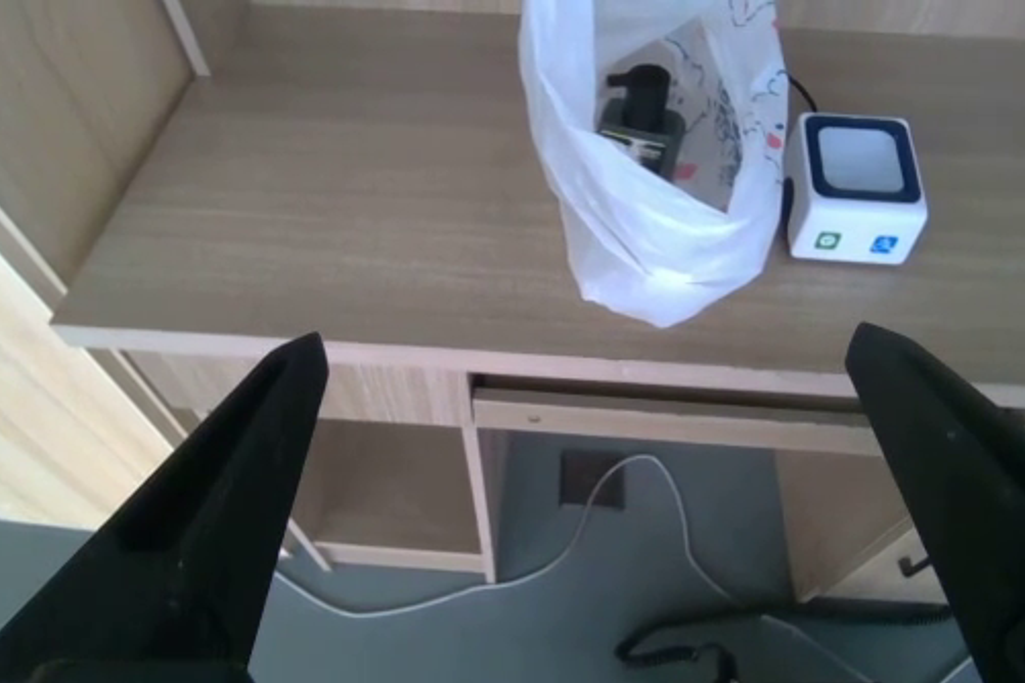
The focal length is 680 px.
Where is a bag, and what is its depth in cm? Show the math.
Location: (670, 242)
Edge pixels: (543, 163), (782, 163)
Size in pixels = 782 - 543 = 239 px
Actual size ≈ 14.9 cm
Depth = focal length * actual size / size in pixels = 680 * 14.9 / 239 = 42.4 cm
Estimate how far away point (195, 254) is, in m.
0.53
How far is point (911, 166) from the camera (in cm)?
50.6
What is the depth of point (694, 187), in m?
0.56
